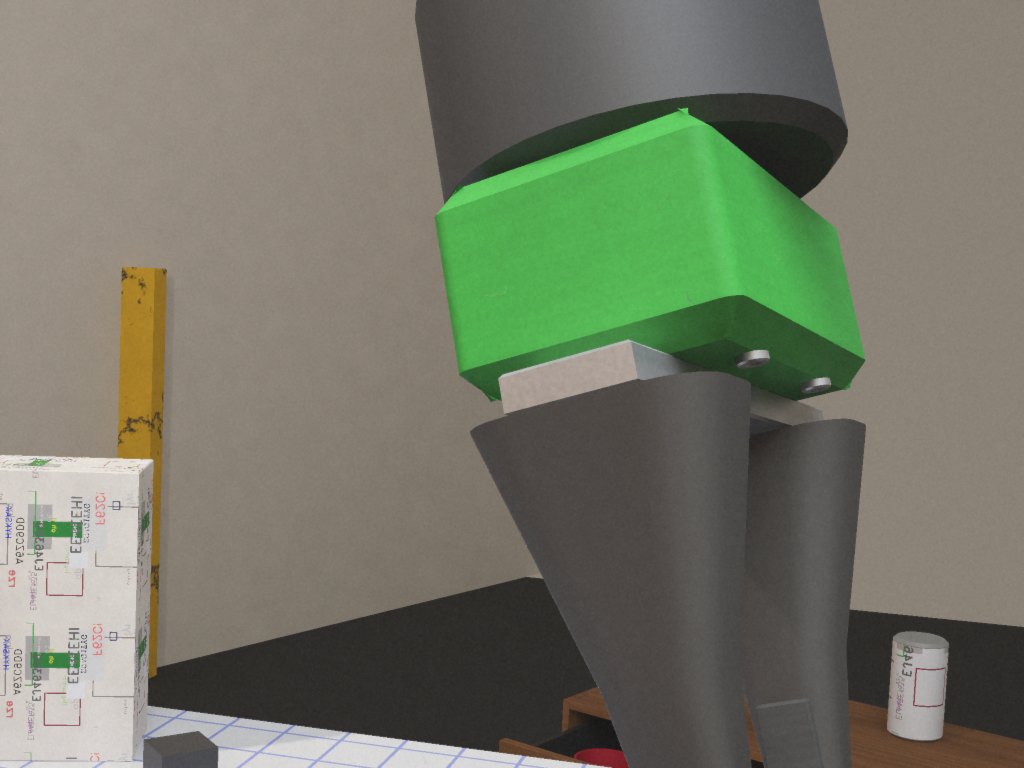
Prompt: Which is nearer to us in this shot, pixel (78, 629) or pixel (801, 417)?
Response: pixel (801, 417)

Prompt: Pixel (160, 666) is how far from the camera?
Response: approximately 3.96m

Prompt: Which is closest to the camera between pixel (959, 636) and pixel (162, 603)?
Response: pixel (162, 603)

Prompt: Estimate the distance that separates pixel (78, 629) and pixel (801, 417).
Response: approximately 0.69m

